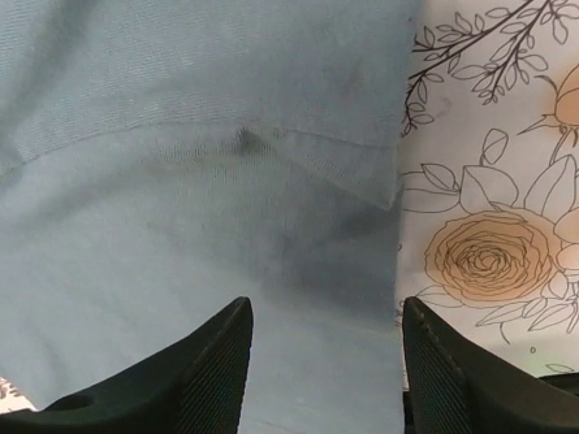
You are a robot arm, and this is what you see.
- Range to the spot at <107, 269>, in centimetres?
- It's about 18.8 centimetres away.
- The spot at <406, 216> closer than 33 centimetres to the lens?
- Yes.
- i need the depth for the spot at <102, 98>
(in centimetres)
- The spot at <102, 98> sits about 14.0 centimetres away.
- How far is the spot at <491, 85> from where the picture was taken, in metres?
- That's 0.115 metres.
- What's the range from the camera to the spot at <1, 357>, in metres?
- That's 0.249 metres.
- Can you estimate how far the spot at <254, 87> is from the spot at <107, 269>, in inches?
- approx 3.8 inches
